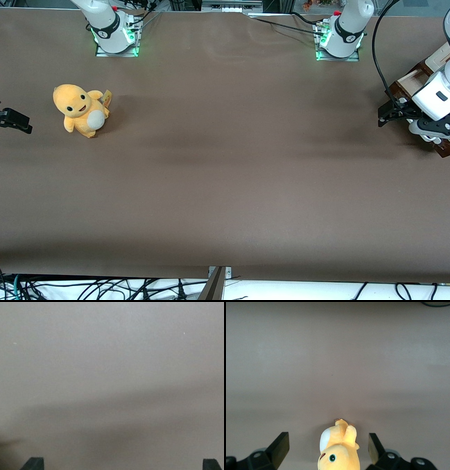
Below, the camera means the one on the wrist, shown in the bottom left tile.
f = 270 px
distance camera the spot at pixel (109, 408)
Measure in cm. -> around 56.2 centimetres
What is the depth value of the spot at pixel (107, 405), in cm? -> around 56.1 centimetres
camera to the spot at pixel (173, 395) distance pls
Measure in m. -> around 0.544 metres
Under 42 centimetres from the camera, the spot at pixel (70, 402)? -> no
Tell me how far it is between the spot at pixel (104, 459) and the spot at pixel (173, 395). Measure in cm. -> around 19.8 centimetres
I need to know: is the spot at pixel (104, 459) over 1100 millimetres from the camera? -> no
